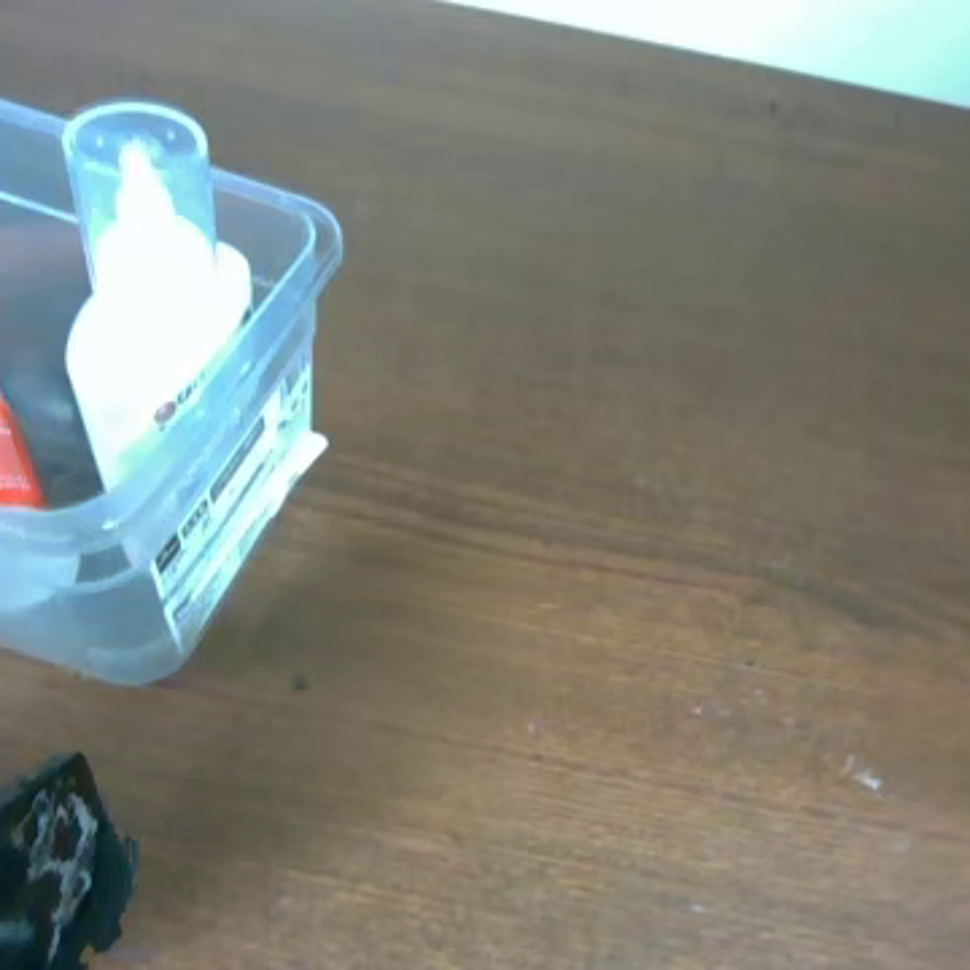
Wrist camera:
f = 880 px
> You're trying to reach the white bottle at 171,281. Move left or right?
Left.
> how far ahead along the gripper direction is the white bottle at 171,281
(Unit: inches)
Around 5.7 inches.
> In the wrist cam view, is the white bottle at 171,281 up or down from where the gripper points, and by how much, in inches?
1.1 inches up.
